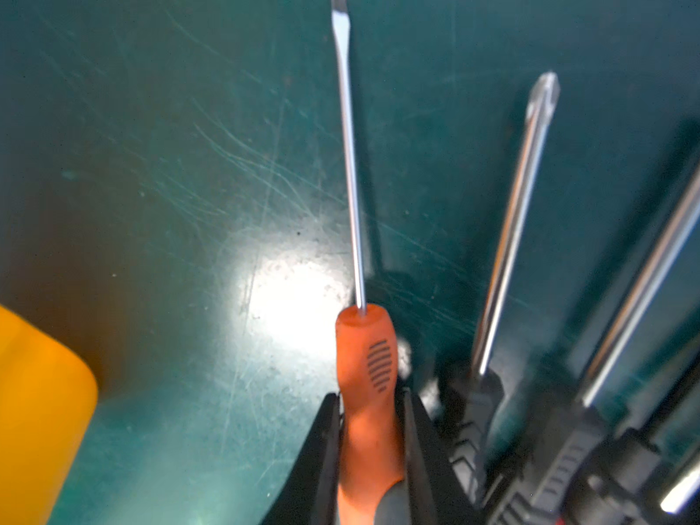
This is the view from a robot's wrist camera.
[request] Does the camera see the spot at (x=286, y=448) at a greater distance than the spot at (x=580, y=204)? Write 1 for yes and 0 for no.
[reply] 1
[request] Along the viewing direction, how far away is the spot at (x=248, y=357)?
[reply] ~0.109 m.
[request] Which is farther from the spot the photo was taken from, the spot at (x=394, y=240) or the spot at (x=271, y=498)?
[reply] The spot at (x=271, y=498).
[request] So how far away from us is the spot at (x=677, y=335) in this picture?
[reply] ~0.075 m.
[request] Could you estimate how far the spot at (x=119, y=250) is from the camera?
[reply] ~0.106 m.
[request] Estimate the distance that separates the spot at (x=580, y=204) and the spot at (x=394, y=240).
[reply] ~0.047 m.
